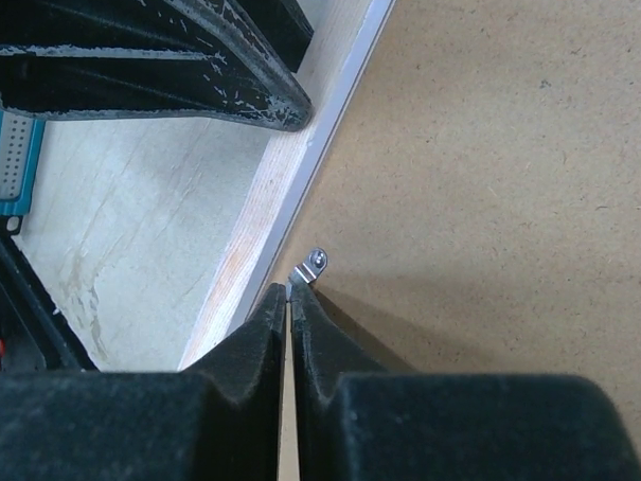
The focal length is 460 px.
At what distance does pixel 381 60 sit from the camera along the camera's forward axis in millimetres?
134

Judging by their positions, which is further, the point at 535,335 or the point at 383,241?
the point at 383,241

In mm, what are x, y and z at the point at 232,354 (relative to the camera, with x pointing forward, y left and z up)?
(87, 17, -22)

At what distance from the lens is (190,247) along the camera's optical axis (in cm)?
20.3

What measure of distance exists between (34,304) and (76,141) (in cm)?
12.2

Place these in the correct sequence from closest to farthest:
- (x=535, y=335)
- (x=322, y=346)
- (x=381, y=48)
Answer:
(x=322, y=346) < (x=535, y=335) < (x=381, y=48)

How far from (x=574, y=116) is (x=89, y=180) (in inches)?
9.38

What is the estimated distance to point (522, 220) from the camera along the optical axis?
0.11 metres

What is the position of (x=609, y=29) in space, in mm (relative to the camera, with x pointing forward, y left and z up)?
(102, -62, 45)

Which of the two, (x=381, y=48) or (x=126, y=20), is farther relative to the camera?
(x=381, y=48)

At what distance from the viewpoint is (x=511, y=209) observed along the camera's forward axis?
11.5cm

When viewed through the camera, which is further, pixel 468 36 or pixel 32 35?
pixel 468 36

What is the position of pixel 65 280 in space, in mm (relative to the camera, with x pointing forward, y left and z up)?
(277, 159, -25)

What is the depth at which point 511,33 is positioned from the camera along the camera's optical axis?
11.3 centimetres

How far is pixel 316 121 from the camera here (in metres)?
0.14

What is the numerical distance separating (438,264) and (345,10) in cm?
7.7

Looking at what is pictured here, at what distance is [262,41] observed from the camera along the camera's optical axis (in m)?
0.11

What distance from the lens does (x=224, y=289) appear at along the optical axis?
0.16 m

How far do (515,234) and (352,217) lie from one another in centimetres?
4.7

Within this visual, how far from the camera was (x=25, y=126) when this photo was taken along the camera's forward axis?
0.897ft

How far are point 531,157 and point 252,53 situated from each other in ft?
0.23

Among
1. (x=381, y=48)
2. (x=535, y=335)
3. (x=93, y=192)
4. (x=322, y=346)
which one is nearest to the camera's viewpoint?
(x=322, y=346)

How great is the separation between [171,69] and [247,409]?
0.329 feet
